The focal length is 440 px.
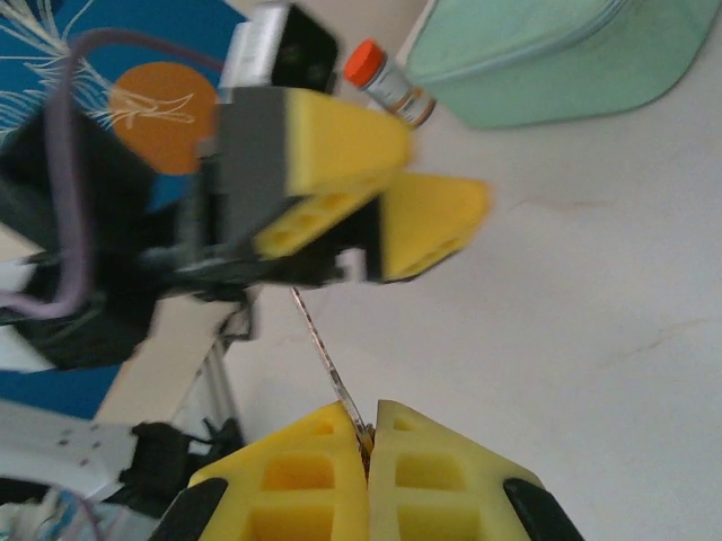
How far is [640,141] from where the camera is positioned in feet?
1.014

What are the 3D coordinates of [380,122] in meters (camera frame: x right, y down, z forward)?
(0.007, -0.046, 0.137)

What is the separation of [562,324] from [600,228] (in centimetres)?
7.3

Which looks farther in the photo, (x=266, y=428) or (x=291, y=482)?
(x=266, y=428)

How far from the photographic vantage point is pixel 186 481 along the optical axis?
19.13 inches

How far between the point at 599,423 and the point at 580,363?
3.8cm

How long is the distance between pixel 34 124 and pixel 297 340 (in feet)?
1.405

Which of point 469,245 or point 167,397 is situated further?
point 167,397

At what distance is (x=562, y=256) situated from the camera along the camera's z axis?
0.322m

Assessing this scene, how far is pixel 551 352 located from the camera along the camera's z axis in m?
0.299

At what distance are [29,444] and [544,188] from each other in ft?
1.649

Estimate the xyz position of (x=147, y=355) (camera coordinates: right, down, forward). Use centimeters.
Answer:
(-36.8, 14.8, 76.6)

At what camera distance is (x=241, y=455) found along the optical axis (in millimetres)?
70

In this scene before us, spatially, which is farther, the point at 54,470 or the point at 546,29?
the point at 54,470

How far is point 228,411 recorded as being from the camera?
2.153ft

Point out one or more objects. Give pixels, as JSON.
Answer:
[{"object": "key", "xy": [328, 355]}]

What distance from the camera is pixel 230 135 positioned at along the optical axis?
150 millimetres

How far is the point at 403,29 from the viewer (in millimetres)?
745
